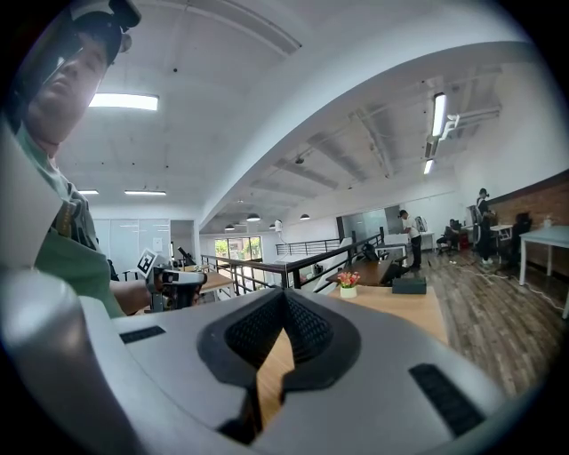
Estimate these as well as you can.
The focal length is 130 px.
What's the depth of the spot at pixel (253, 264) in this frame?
1.615 m
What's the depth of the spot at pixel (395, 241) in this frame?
2.922 m
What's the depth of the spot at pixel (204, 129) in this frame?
2.279 m
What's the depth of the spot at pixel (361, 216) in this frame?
6.866 m
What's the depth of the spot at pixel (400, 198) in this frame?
4.663 m
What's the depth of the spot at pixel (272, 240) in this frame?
7.597 m
